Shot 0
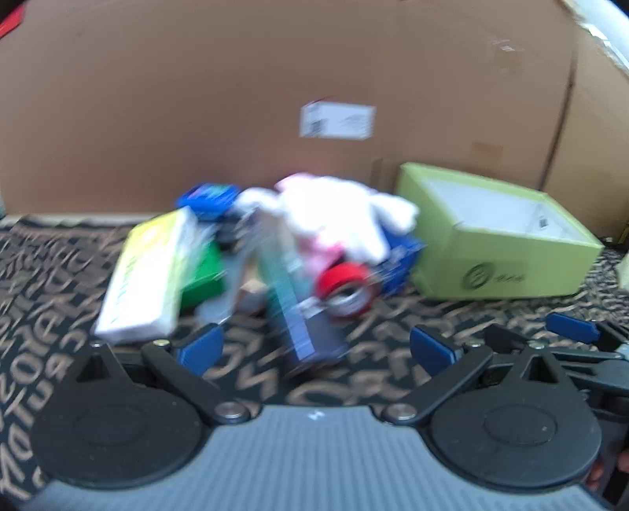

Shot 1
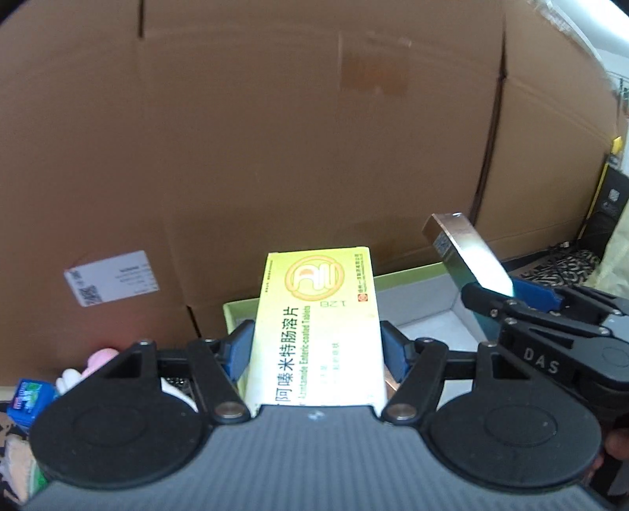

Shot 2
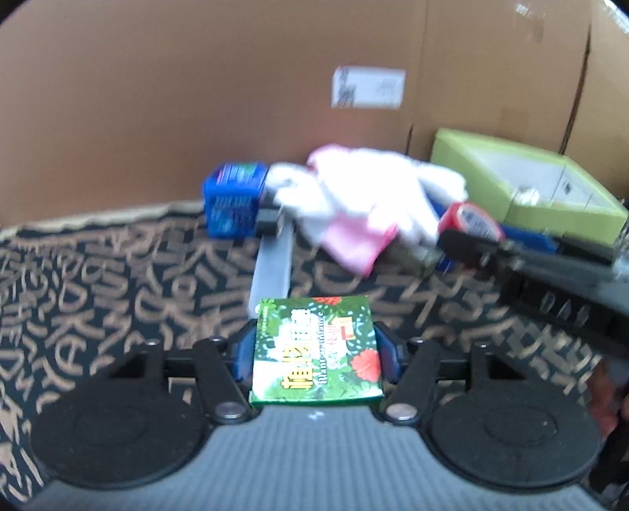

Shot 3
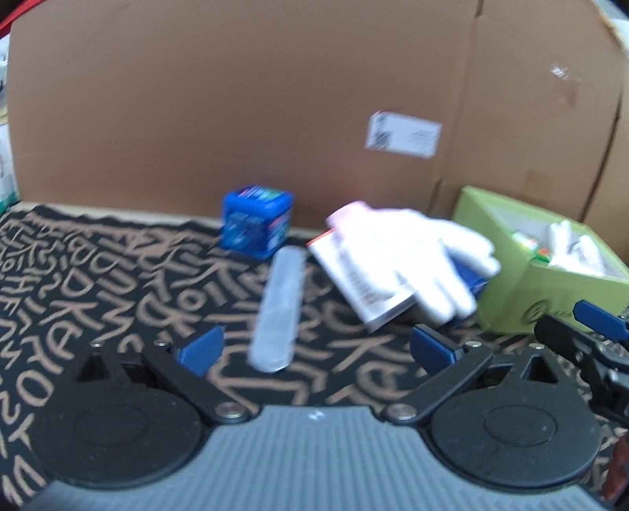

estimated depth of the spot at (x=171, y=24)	20.6 cm
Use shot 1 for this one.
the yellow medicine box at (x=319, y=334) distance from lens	13.1 cm
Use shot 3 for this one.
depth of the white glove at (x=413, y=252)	24.0 cm
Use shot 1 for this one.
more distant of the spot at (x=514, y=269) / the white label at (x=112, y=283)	the spot at (x=514, y=269)
